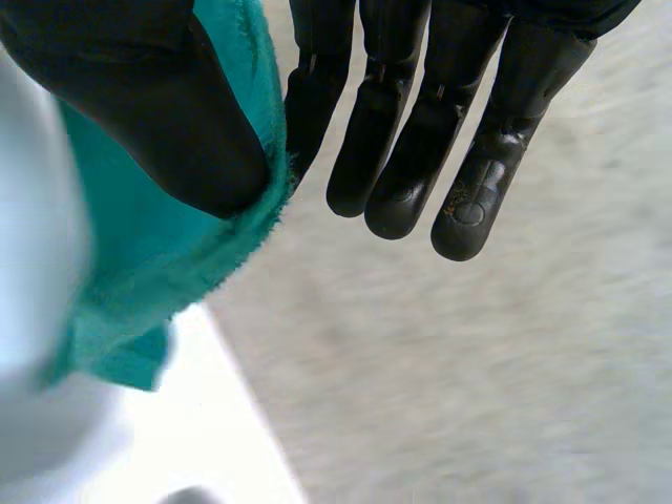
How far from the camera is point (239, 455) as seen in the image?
0.515m

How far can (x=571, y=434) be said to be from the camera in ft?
1.790

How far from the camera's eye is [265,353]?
2.014 feet

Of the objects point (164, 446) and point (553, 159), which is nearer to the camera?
point (164, 446)

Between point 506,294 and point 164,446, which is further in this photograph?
point 506,294

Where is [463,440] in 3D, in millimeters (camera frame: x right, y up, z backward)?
(181, -265, -568)

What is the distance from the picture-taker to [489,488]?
0.561 metres

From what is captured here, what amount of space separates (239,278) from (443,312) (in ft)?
0.983

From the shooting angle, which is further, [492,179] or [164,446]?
[164,446]

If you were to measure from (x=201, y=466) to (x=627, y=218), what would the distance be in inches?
23.68

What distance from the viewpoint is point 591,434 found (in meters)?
0.542

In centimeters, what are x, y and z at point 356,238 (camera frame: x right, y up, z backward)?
(3.4, 1.4, -59.4)

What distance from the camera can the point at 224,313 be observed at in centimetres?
62.5

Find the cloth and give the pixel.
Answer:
(137, 273)

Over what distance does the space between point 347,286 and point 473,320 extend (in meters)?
0.180

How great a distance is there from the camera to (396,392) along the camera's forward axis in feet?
1.912

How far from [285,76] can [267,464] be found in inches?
21.87

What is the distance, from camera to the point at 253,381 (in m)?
0.616
